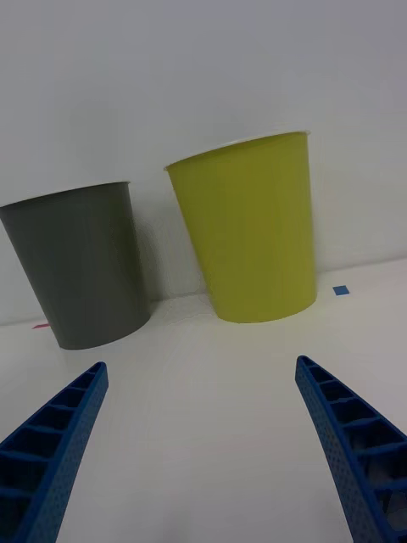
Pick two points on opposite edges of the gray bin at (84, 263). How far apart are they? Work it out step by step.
Real size ~ 22.9 cm
Edges: (62, 192), (93, 346)
Size in pixels = sqrt((93 - 62)**2 + (346 - 192)**2) = 157 px
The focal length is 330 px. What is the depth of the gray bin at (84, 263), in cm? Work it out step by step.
Depth = focal length * real size / size in pixels = 330 * 22.9 / 157 = 48.1 cm
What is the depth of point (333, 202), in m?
0.57
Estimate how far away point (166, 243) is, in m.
0.64
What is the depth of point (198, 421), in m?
0.29
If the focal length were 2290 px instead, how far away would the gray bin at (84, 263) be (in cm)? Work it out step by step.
Depth = focal length * real size / size in pixels = 2290 * 22.9 / 157 = 334.0 cm
